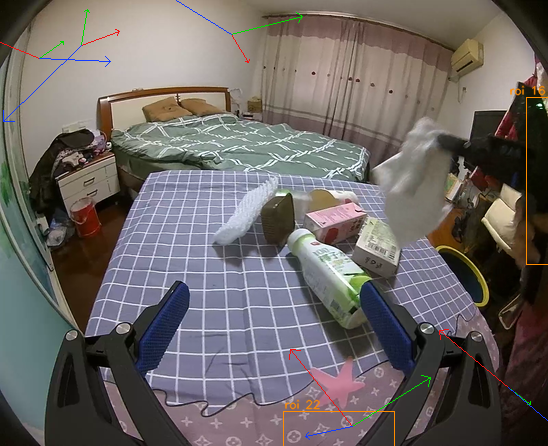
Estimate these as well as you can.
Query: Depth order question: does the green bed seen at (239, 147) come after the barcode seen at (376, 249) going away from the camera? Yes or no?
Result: yes
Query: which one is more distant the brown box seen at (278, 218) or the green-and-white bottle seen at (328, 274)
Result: brown box
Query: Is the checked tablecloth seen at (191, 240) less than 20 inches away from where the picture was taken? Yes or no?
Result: yes
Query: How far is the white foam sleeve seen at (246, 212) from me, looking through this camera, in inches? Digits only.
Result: 11.6
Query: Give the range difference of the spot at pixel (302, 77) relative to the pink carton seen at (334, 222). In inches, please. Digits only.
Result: 89.6
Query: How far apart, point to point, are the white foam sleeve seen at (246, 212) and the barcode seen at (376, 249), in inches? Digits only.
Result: 8.0
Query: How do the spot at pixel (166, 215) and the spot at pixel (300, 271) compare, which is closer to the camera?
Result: spot at pixel (300, 271)
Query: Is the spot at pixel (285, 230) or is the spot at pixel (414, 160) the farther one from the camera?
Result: spot at pixel (285, 230)
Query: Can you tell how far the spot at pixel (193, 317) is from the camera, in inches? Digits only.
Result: 7.9
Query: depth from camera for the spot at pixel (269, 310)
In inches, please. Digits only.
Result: 8.8
